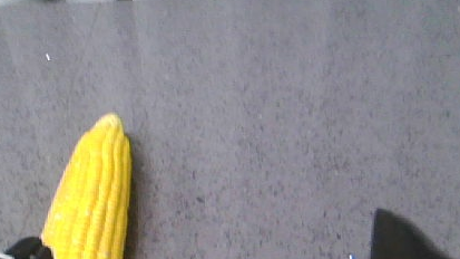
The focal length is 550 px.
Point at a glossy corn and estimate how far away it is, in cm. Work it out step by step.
Pixel: (86, 224)
Opposite edges: (48, 215), (126, 225)
Size in pixels = sqrt((126 - 48)**2 + (225 - 215)**2) = 79 px
Real size ~ 4.7 cm
Depth = focal length * real size / size in pixels = 550 * 4.7 / 79 = 32.7 cm
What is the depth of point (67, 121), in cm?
48.6
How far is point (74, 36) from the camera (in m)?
0.616
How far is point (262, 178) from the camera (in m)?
0.418
